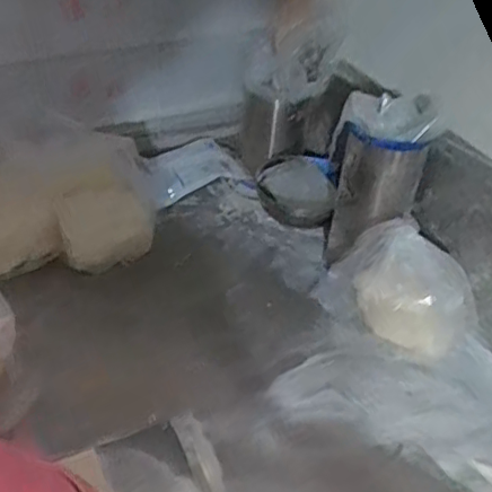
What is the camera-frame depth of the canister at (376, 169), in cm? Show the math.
Edges: (387, 95), (327, 266)
True size parallel to the image plane ≈ 21.7 cm
Size in the image = √((387 - 327)² + (266 - 95)²) = 181 px
Focal length ≈ 630 px
Depth = focal length · true size / size in the image = 630 · 21.7 / 181 = 75.5 cm
